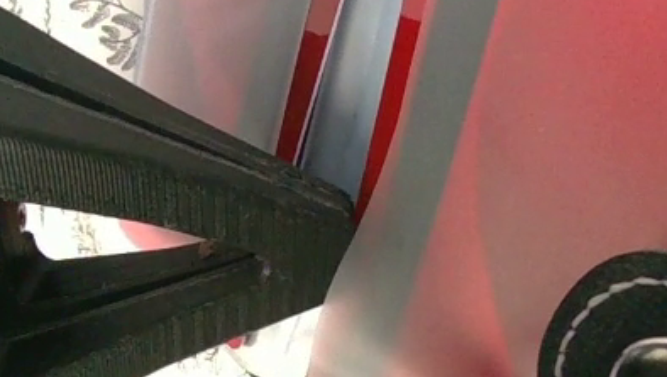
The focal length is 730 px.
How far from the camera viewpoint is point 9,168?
0.313ft

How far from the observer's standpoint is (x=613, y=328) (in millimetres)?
75

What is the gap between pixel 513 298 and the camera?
0.093 meters

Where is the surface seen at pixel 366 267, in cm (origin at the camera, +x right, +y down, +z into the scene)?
(0.5, 1.3, 11.5)

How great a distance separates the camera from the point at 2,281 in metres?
0.125

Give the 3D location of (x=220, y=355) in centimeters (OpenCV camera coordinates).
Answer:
(-2.6, 3.9, 16.9)

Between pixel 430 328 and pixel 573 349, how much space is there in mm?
28

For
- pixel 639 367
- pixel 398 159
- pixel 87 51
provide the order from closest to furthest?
pixel 639 367 → pixel 398 159 → pixel 87 51

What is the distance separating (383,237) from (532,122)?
0.032 m

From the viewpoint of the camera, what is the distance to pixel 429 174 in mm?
104

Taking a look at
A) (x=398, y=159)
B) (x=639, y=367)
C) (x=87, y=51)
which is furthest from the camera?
(x=87, y=51)

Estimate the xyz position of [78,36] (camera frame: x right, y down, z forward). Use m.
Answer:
(-0.073, -0.043, 0.218)

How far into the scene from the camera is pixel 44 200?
0.098m

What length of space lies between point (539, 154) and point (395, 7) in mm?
34

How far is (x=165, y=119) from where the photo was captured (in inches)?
4.52

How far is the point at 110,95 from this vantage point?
11.3 centimetres

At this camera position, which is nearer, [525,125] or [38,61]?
[525,125]

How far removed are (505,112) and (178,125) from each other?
5.1 cm

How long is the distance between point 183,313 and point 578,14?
7.2 cm

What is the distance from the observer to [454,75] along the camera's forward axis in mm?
101

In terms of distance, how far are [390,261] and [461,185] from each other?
1.8 centimetres

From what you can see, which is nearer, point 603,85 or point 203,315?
point 603,85

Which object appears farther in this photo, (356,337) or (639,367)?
(356,337)
